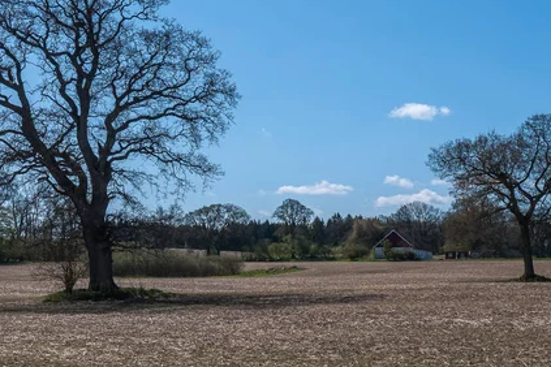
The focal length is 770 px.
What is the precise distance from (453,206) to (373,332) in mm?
29970

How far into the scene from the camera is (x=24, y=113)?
104 ft

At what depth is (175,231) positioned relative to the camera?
3269cm

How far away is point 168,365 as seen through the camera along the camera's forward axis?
44.9 feet

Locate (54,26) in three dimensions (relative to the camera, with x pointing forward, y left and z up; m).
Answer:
(32.00, 9.27, 6.57)

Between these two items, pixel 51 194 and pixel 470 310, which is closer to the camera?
pixel 470 310

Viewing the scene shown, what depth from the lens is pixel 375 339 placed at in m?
16.7

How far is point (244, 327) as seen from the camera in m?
19.8

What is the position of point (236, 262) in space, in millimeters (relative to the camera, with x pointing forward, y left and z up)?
(74077, 3746, -7533)

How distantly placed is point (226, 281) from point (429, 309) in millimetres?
32781

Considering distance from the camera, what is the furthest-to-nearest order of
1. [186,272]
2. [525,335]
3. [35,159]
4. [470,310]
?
[186,272] > [35,159] > [470,310] > [525,335]

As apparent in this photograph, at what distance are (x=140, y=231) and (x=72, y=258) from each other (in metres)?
4.13

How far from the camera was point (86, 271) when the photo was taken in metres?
35.8

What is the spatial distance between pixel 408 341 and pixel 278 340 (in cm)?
276

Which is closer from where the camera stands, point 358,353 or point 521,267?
point 358,353

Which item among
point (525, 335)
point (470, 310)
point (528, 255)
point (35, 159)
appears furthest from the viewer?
point (528, 255)

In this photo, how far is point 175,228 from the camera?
107 feet

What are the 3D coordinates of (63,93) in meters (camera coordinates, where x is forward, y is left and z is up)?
(32.67, 9.06, 3.86)

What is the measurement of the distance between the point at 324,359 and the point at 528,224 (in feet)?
110

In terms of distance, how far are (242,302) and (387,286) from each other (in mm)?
13055

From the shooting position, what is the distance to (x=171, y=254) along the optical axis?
6557cm

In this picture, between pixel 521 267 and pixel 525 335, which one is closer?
pixel 525 335

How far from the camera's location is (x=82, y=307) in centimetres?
2818
